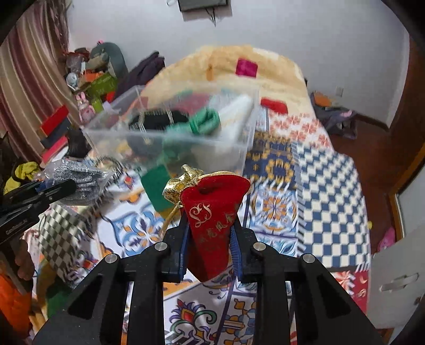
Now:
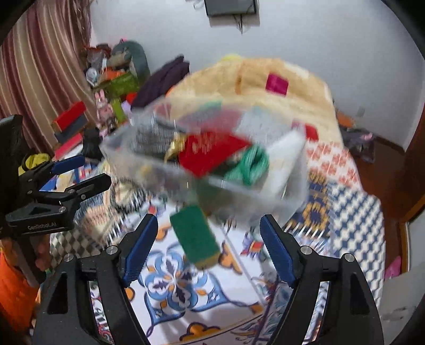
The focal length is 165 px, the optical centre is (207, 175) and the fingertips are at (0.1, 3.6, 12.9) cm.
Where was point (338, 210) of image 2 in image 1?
[304, 166]
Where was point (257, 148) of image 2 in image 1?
[207, 109]
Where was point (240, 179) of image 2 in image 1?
[190, 130]
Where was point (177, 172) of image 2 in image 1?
[141, 135]
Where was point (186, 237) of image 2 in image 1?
[153, 191]
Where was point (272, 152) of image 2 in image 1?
[225, 114]
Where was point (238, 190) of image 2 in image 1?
[188, 139]
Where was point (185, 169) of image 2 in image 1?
[146, 130]
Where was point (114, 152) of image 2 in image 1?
[94, 133]
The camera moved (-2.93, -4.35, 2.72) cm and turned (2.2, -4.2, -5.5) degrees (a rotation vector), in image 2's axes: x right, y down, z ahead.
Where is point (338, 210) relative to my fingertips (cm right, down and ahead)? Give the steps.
Same point in image 1: (304, 166)
Lens distortion: too large to triangulate
Depth by eye ≈ 18.4 cm
Right of the camera ≈ 19.5 cm
Down from the camera ≈ 5.2 cm
Offset = (right, down, depth) − fingertips = (19.5, 5.2, 18.4) − (0.1, 3.6, 12.9) = (19.4, 1.6, 5.5) cm
If I closed now, would that point be between the fingertips? no
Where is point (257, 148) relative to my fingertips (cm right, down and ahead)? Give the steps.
Same point in image 1: (207, 109)
Lens distortion: small
Without the rotation = (207, 109) rotated by (-2.2, 4.2, 5.5) degrees = (225, 117)
Disparity in x = 225 − 257 = -32 px
Pixels from centre = 225 − 207 = 18 px
Depth = (focal length × move right − pixels from centre × move ahead) ÷ disparity = (165 × (-2.93) − 18 × 2.72) ÷ (-32) = (-483.45 − 48.96) ÷ (-32) = -532.41 ÷ (-32) = 16.6 cm
Right of the camera ≈ 5.2 cm
Down from the camera ≈ -2.9 cm
Offset = (right, down, depth) − fingertips = (5.2, -2.9, 16.6) − (0.1, 3.6, 12.9) = (5.1, -6.5, 3.7) cm
If I closed now, would that point be between the fingertips? no
